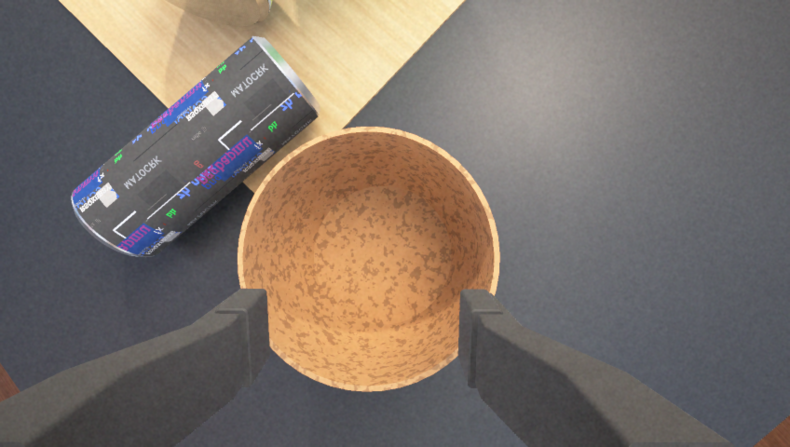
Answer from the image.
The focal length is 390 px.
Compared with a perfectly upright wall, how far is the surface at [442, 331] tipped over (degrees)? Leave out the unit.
10

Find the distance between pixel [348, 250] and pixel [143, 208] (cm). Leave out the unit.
11.0

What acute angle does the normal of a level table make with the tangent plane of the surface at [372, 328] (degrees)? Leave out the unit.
28

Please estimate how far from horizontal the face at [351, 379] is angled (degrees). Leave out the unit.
89

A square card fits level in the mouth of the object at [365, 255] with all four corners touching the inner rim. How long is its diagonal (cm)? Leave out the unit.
10.9

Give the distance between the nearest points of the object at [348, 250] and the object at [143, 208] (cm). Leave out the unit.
2.9

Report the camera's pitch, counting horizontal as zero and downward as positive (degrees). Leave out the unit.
84

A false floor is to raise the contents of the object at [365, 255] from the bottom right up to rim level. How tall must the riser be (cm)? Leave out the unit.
6.7

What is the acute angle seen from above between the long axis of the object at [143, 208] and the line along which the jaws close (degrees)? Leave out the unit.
41

